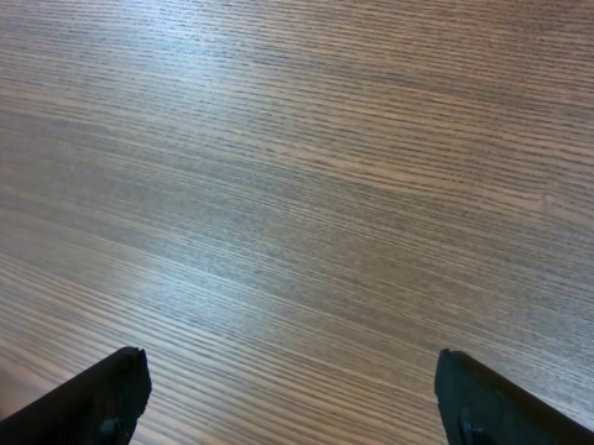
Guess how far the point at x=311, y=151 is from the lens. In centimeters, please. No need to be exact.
22 centimeters
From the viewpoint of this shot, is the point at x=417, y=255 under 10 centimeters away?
no
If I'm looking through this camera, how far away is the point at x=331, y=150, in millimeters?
216 millimeters
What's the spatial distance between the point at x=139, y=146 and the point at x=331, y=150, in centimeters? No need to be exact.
13 centimeters
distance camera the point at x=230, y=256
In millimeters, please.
256 millimeters
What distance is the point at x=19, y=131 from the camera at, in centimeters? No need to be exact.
28 centimeters
